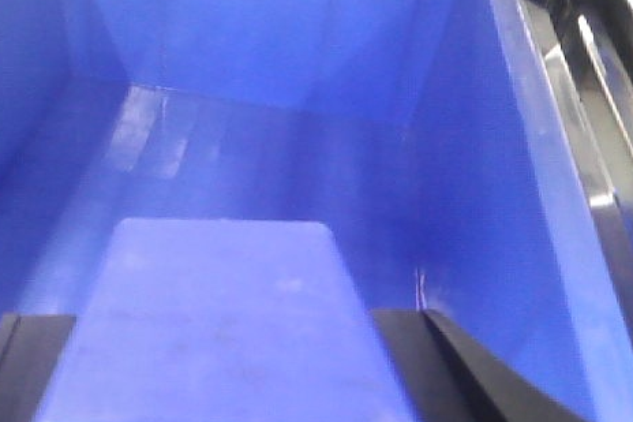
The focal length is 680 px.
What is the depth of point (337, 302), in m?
0.088
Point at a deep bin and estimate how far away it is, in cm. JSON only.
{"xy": [107, 56], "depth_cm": 60.4}
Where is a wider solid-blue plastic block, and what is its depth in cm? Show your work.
Pixel: (225, 388)
Edges: (56, 372), (393, 372)
Apparent span = 393 - 56 = 337 px
Physical span: about 3.7 cm
Depth = focal length * physical span / apparent span = 680 * 3.7 / 337 = 7.5 cm
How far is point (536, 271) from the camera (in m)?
0.276
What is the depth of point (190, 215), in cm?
49.8
